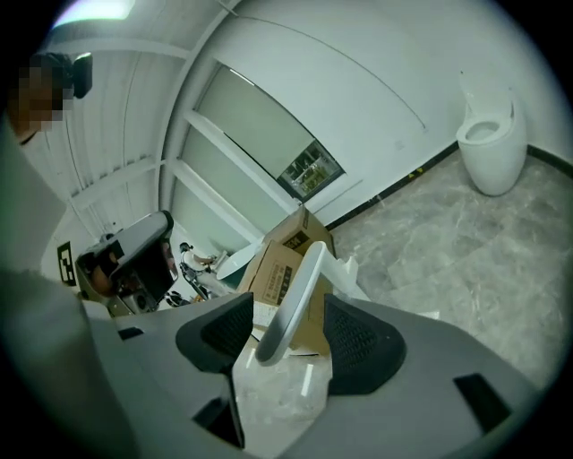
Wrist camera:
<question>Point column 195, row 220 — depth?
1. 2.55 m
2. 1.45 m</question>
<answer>1. 2.55 m</answer>
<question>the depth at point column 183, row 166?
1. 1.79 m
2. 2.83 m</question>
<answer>1. 1.79 m</answer>
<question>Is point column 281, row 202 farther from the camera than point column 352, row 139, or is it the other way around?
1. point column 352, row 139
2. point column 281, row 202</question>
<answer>2. point column 281, row 202</answer>
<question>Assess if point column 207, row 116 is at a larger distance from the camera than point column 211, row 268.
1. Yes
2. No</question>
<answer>2. No</answer>
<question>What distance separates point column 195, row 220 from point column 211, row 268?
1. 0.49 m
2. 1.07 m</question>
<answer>2. 1.07 m</answer>
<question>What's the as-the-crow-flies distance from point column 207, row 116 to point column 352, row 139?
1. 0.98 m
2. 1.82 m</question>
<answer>2. 1.82 m</answer>
